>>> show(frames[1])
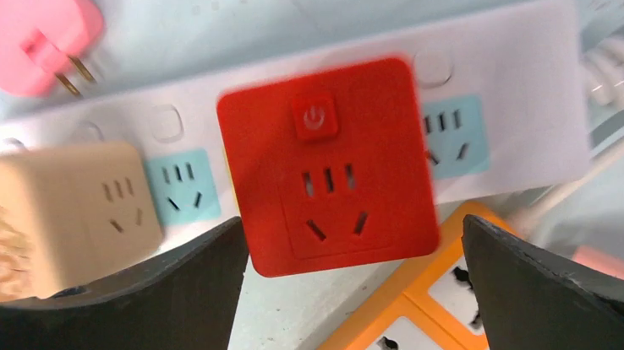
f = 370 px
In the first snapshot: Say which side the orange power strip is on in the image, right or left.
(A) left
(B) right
(B) right
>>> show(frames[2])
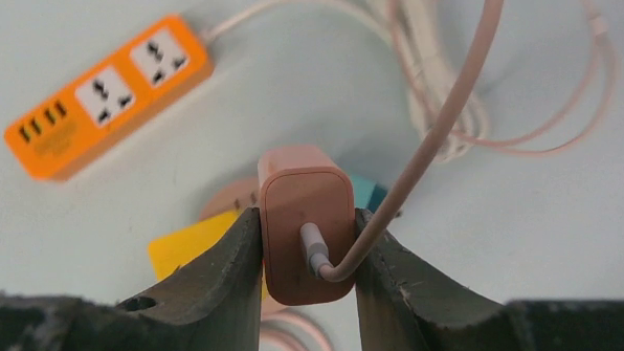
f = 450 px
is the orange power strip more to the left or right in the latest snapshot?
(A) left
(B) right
(A) left
